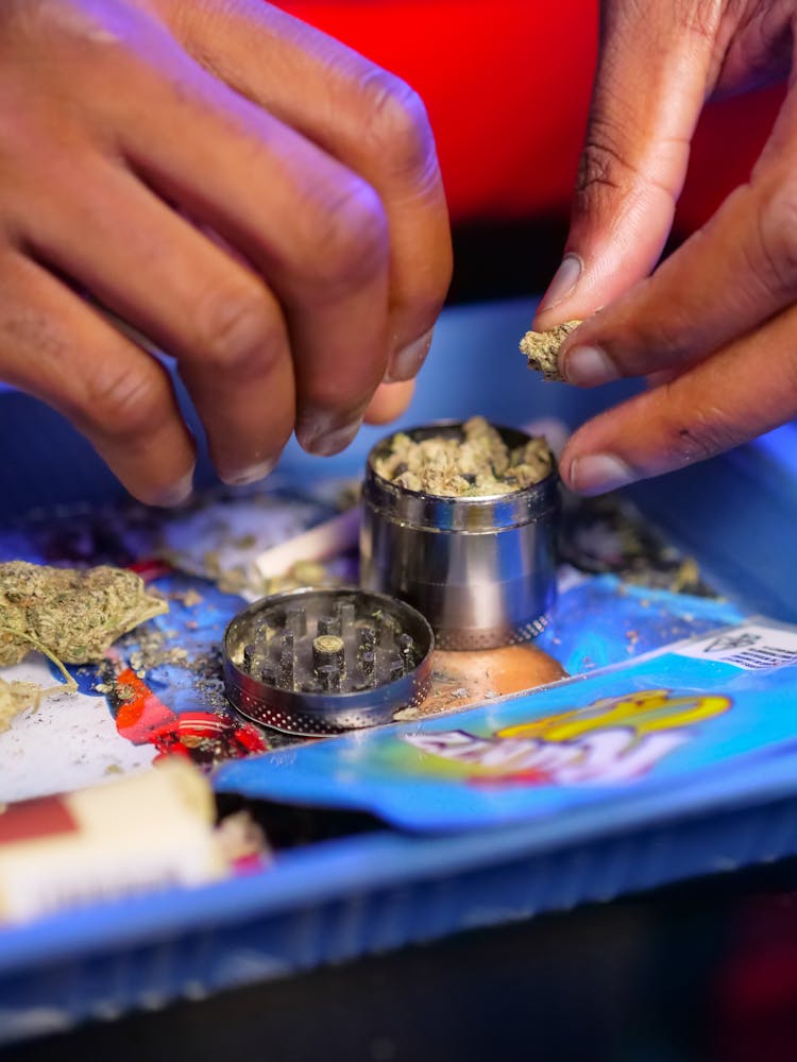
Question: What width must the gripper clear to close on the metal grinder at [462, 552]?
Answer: 0.048 m

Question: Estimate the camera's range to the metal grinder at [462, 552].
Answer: 0.421 m

